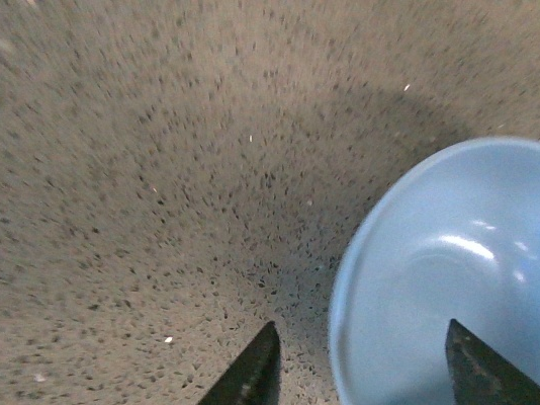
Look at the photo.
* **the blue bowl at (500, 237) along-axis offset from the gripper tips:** 92 mm
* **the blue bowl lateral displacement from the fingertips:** 78 mm right
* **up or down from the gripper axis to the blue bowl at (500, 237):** down
